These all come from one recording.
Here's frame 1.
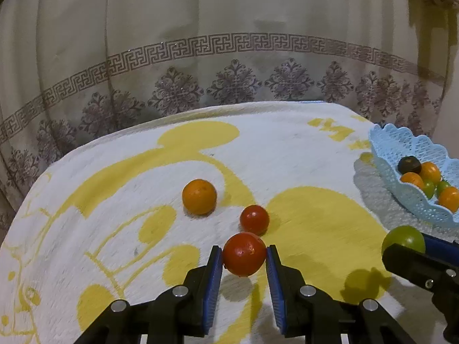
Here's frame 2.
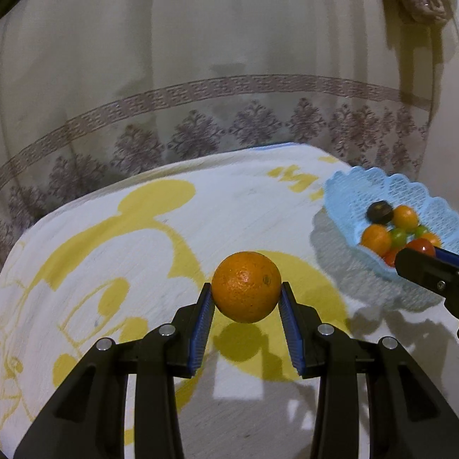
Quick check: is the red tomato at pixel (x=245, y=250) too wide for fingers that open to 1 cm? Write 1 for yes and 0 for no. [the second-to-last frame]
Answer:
1
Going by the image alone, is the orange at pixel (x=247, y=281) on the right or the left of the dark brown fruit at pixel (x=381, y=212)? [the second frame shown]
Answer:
left
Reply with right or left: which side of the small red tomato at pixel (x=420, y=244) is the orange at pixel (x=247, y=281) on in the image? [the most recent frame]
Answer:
left
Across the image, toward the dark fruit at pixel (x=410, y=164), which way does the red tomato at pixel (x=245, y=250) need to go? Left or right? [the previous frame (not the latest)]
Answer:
right
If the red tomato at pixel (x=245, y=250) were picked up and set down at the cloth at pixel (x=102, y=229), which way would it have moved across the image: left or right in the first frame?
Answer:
left
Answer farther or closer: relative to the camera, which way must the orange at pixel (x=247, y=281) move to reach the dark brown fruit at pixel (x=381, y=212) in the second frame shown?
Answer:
farther
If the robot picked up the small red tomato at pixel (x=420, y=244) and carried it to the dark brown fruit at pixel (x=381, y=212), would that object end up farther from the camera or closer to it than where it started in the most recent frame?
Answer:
farther
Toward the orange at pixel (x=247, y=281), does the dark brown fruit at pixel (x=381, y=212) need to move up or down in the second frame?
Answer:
down
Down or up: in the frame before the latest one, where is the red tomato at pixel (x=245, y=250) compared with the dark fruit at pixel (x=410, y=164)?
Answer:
down
